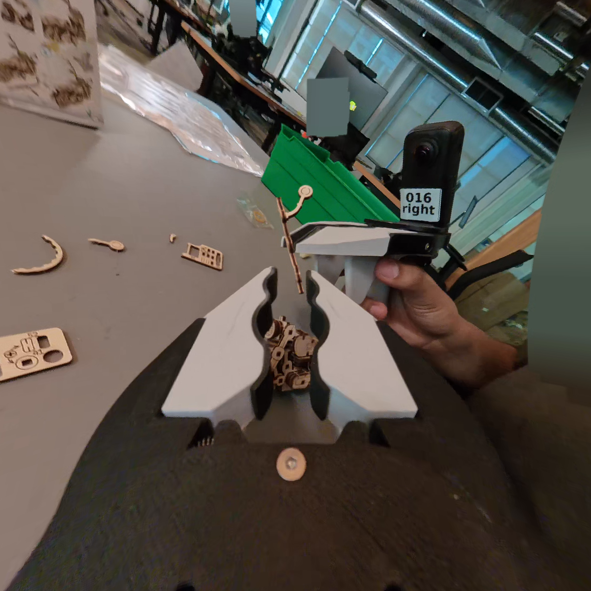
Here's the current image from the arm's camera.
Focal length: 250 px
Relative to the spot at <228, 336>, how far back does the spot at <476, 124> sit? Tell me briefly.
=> Just about 4875 mm.
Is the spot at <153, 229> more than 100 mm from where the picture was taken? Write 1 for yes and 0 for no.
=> 1
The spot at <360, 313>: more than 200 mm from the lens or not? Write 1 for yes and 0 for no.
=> 0
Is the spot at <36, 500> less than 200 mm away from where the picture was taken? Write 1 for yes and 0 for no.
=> 1
